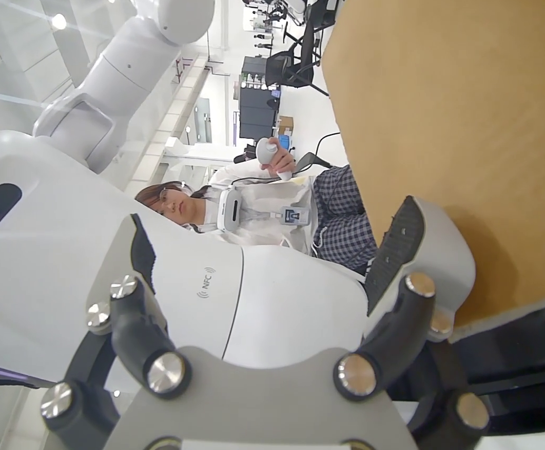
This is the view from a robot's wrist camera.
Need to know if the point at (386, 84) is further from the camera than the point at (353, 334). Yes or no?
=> No.
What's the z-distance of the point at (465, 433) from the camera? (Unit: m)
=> 0.060 m.
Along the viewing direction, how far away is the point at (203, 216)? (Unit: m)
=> 1.010 m.
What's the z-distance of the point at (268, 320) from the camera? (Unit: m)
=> 0.300 m.
